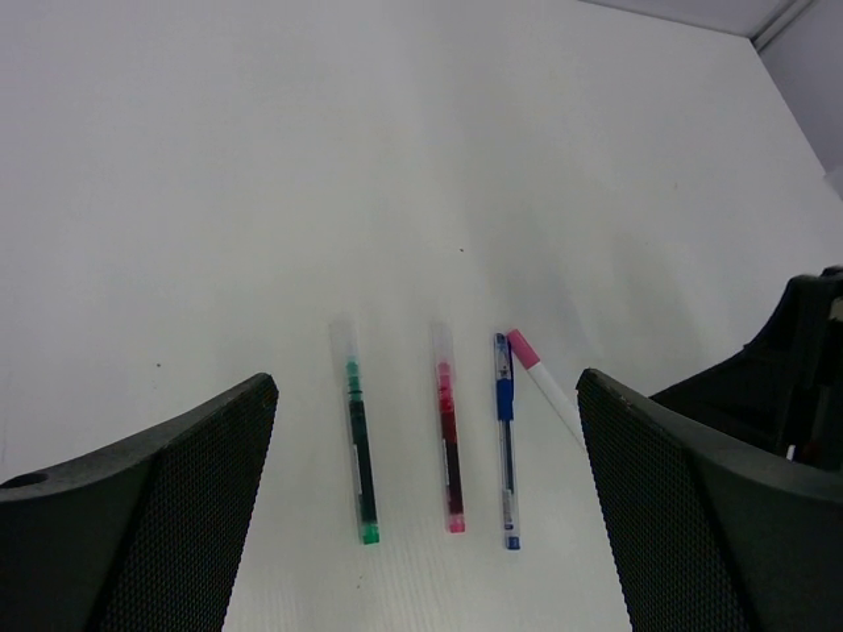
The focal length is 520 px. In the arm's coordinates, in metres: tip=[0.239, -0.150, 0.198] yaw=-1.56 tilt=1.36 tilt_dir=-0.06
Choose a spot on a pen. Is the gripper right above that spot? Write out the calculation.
Pen: at (505, 385)
Going straight down, the gripper lands at: (321, 486)
Offset right in the image ≈ 0.123 m
Offset up in the image ≈ 0.076 m
Image right, in the arm's axes = (cos(yaw), sin(yaw)) = (cos(-1.56), sin(-1.56)) = (0.011, -1.000)
Image up, in the arm's axes = (-sin(yaw), cos(yaw)) = (1.000, 0.011)
Move = offset right × image right + offset up × image up = 0.123 × (0.011, -1.000) + 0.076 × (1.000, 0.011) = (0.077, -0.122) m
New position = tip + move = (0.239, -0.150) + (0.077, -0.122) = (0.316, -0.272) m
Length of the move = √(0.077² + (-0.122)²) = 0.144 m
Lined up (within 0.02 m)? 0.144 ≥ 0.02, so no
